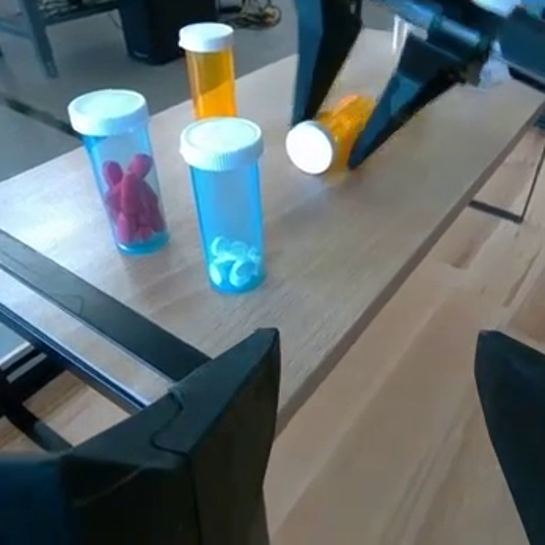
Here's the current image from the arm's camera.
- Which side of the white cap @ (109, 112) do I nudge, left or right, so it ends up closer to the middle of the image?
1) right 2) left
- 2
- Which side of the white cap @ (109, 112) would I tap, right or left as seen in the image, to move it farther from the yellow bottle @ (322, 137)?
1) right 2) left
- 1
